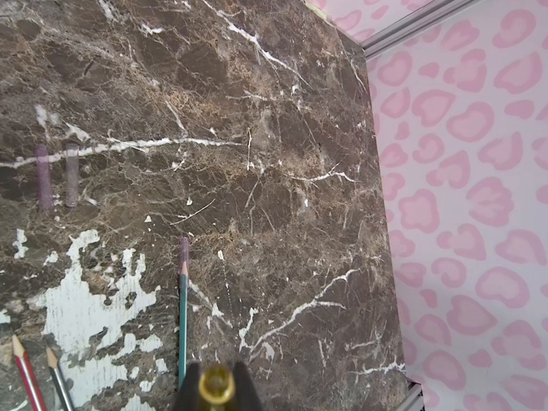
the point at 399,204 to the point at 343,399 depth separation ... 27.2 cm
farthest of the point at 508,24 and the point at 248,172 ... The point at 508,24
the point at 385,380 range from camera ... 59.6 cm
depth reading for the point at 359,101 ... 68.5 cm
the point at 30,346 distance to camera ... 18.1 cm
